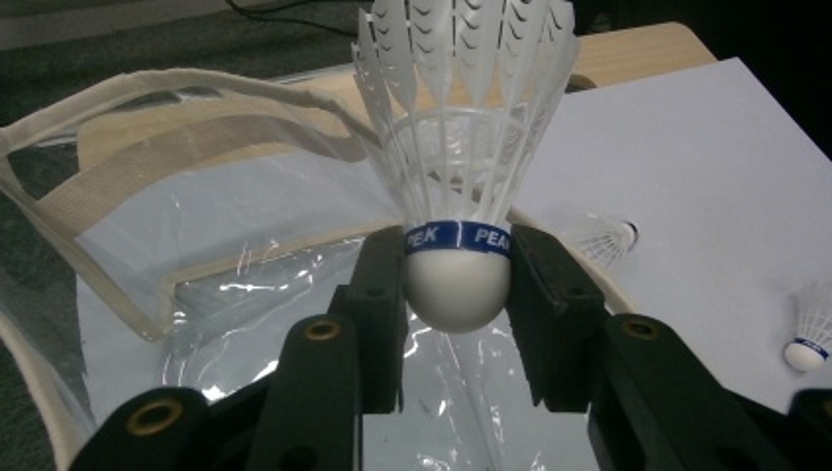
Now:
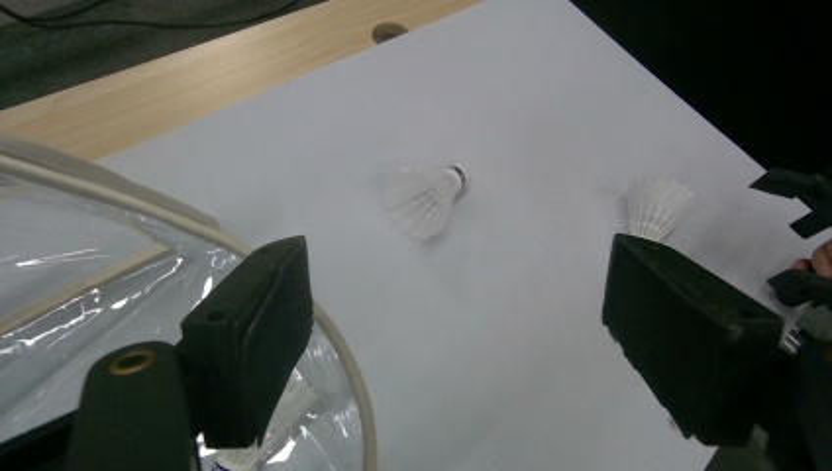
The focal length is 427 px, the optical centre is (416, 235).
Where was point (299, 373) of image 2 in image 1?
[459, 370]
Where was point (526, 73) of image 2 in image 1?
[708, 149]
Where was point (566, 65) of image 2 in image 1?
[749, 150]
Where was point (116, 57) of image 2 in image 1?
[296, 51]
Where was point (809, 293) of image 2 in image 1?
out of view
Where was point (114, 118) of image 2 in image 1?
hidden
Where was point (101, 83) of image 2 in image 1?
[337, 80]
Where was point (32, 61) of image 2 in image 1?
[233, 43]
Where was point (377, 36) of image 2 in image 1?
[567, 85]
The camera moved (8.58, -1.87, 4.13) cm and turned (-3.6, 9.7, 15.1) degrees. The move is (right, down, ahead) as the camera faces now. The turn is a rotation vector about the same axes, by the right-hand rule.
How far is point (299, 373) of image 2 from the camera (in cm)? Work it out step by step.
Match in image 1: (459, 370)
Lens distortion: small
With the camera's turn undone = (459, 370) rotated by (3.6, -9.7, -15.1) degrees = (417, 334)
Parallax in x = 417 - 299 = 118 px
Pixels from centre = 417 - 416 = 1 px
Depth = (focal length * move right - pixels from centre * move ahead) / parallax = (427 * 8.58 - 1 * 4.13) / 118 = (3663.66 - 4.13) / 118 = 3659.53 / 118 = 31.0 cm
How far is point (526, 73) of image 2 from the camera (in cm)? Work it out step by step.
Match in image 1: (708, 149)
Lens distortion: small
With the camera's turn undone = (708, 149) rotated by (3.6, -9.7, -15.1) degrees = (585, 70)
Parallax in x = 585 - 526 = 59 px
Pixels from centre = 585 - 416 = 169 px
Depth = (focal length * move right - pixels from centre * move ahead) / parallax = (427 * 8.58 - 169 * 4.13) / 59 = (3663.66 - 697.97) / 59 = 2965.69 / 59 = 50.3 cm
